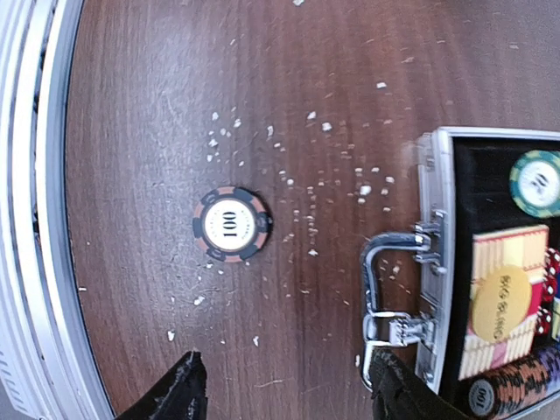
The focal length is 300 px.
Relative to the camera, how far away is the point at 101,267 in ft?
0.525

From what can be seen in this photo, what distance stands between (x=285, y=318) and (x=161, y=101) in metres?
0.143

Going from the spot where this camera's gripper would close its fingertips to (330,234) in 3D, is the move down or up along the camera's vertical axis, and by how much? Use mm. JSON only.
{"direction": "up", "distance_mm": 40}

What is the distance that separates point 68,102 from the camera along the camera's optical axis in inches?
6.05

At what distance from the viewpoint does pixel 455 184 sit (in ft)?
0.408

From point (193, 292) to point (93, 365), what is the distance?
0.110 meters

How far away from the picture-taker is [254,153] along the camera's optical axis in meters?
0.156

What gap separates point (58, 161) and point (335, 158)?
17.8 centimetres

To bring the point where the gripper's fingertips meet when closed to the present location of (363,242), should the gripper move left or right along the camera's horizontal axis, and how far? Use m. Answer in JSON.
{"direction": "right", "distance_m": 0.042}

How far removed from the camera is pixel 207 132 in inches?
6.12

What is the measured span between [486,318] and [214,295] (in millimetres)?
157

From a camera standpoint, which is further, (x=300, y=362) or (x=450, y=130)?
(x=300, y=362)

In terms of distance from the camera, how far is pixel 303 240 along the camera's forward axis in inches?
6.27

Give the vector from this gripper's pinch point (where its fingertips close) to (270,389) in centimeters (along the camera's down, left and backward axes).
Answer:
(6.1, 1.0, -7.3)

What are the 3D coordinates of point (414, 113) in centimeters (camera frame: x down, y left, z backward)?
(-5.5, -7.5, -15.5)

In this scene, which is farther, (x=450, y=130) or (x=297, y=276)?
(x=297, y=276)

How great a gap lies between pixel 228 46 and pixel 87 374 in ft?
0.815

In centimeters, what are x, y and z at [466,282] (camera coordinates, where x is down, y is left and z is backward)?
(3.6, -8.9, -12.3)

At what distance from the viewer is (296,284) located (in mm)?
161

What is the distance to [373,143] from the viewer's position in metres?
0.156

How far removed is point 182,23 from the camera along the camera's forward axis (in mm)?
151

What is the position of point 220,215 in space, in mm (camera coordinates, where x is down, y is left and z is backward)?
(4, 33, -151)

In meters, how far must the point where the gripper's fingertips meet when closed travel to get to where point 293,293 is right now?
0.069

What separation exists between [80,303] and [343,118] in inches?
8.06

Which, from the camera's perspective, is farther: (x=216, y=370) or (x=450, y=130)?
(x=216, y=370)
